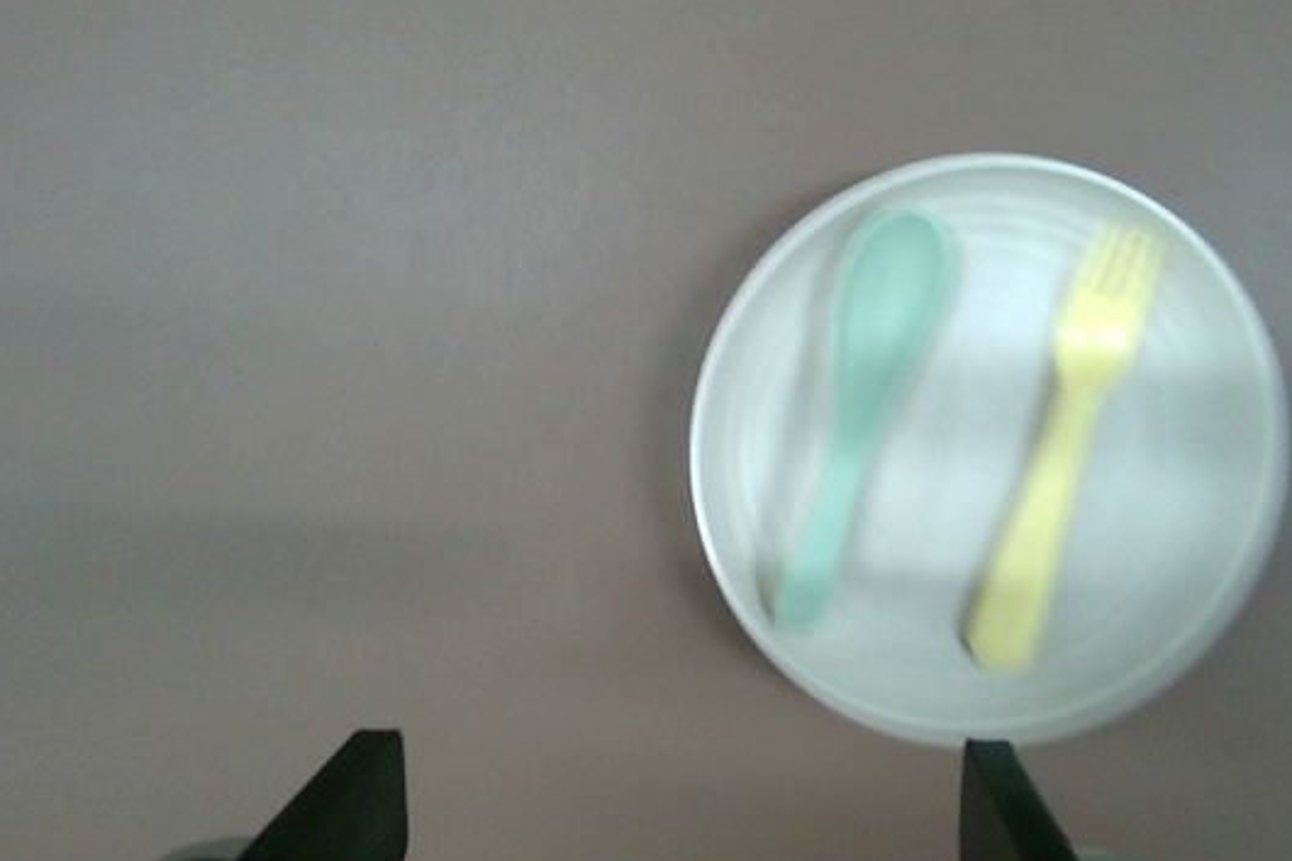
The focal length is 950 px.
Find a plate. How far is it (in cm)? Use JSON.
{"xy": [1178, 508], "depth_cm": 34.2}
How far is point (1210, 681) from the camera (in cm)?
35.5
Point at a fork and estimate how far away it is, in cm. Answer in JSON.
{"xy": [1095, 337], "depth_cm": 33.0}
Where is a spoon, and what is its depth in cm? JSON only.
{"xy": [895, 271], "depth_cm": 32.2}
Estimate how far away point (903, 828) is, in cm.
36.1
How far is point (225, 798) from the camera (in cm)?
35.6
